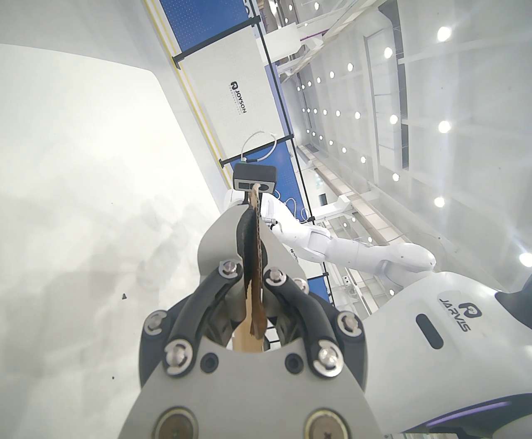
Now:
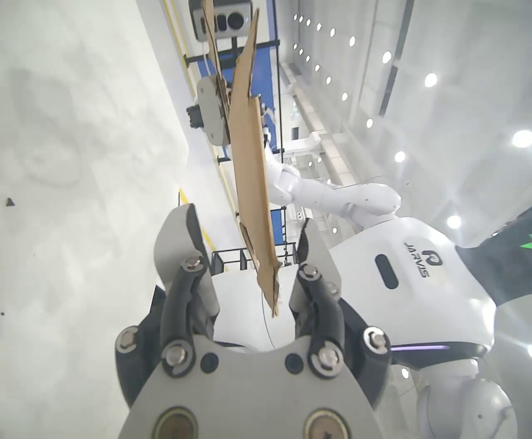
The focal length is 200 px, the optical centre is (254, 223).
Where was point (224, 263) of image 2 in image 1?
[270, 343]
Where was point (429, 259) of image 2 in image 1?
[467, 312]
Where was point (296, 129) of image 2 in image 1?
[323, 195]
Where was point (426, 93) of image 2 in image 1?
[445, 139]
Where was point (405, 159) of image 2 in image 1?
[446, 203]
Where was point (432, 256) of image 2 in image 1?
[470, 308]
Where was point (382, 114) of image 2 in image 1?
[406, 167]
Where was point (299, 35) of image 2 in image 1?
[310, 122]
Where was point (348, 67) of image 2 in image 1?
[359, 136]
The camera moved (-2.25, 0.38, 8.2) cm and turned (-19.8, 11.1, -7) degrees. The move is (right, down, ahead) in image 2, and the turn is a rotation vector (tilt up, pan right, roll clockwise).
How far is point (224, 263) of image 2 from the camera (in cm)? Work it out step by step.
Same point in image 1: (270, 343)
Lens distortion: small
Corrected for the turn = (270, 343) rotated by (19.8, -11.1, 7) degrees = (222, 262)
Shift in x = 222 − 224 = -2 px, too small to triangulate
Depth ≈ 294.8 cm
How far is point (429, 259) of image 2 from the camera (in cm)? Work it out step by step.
Same point in image 1: (467, 312)
Lens distortion: too large to triangulate
Depth ≈ 33.8 cm
